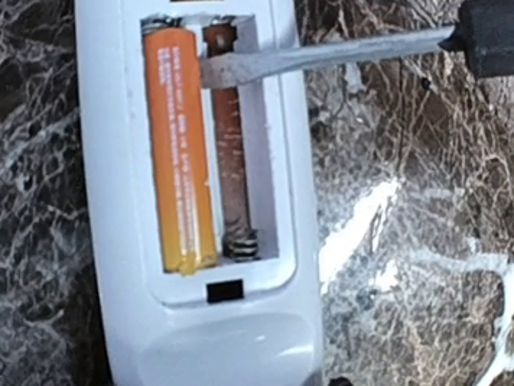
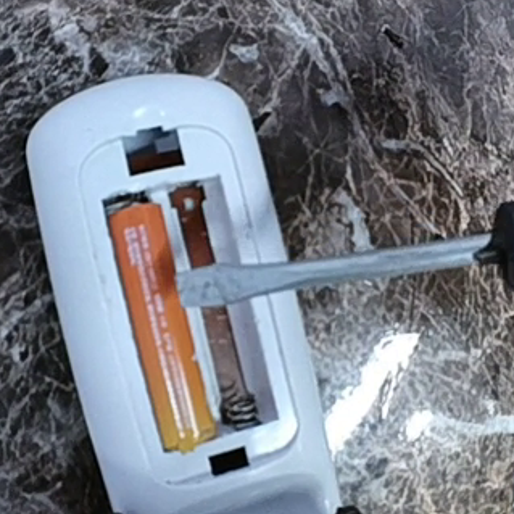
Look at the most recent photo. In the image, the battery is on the left.
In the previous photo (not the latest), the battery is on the left.
